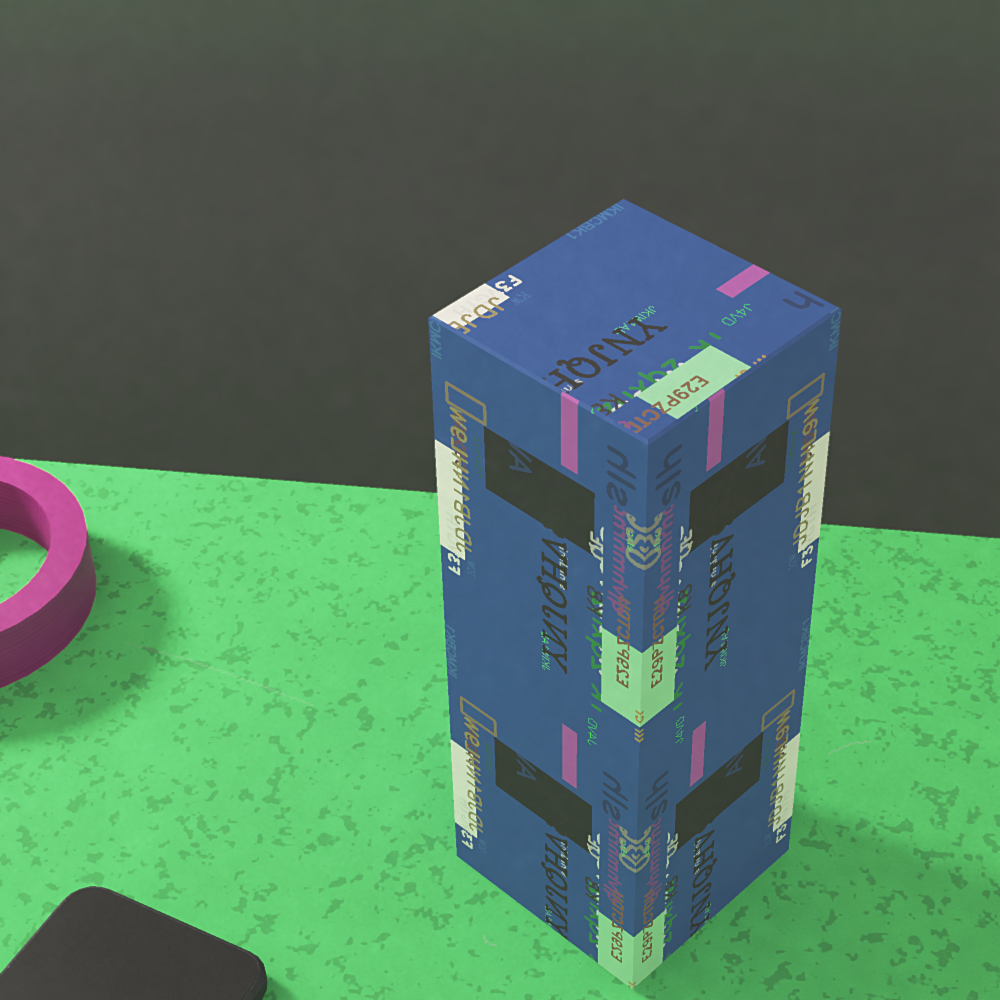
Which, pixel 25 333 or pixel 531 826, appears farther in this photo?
pixel 25 333

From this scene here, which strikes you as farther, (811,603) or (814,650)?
(814,650)

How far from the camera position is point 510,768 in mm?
630

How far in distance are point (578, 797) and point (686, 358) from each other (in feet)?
0.465

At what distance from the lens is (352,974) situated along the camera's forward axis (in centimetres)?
65.0

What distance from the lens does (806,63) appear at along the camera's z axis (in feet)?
3.010

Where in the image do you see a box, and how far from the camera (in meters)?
[629, 574], 0.540 meters

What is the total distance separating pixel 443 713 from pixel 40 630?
5.41 inches

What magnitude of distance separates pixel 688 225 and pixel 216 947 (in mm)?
446

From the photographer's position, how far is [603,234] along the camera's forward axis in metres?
0.572

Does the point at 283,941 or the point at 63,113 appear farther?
the point at 63,113

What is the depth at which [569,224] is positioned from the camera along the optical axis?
38.85 inches

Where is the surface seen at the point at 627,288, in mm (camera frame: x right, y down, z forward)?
(32, -53, 554)

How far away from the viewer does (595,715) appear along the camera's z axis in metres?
0.584

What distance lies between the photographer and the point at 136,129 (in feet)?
3.240

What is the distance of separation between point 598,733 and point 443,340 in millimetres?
115

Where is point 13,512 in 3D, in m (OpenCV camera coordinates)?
(-0.173, 0.004, 0.793)

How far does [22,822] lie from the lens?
697mm
